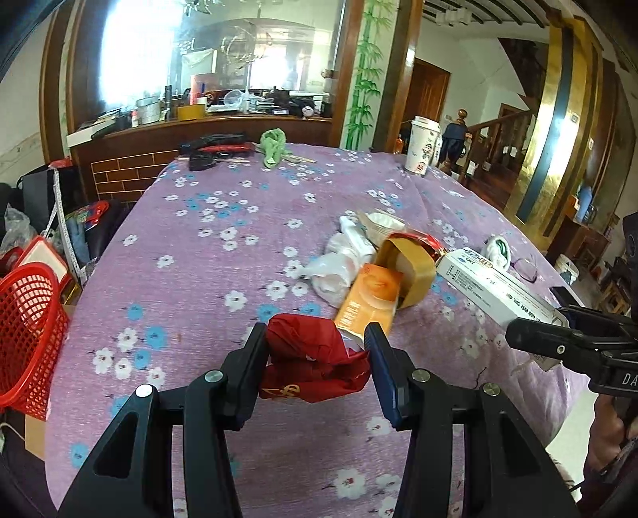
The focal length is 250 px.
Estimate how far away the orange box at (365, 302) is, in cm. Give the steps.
Real size ≈ 4.8 cm
Edges: (348, 294), (393, 316)
Apparent size = √((393 − 348)² + (316 − 294)²) = 50 px
Depth = focal length × real size / apparent size = 250 × 4.8 / 50 = 24.0 cm
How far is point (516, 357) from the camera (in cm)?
20.8
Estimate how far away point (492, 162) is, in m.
2.52
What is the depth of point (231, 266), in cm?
27.2
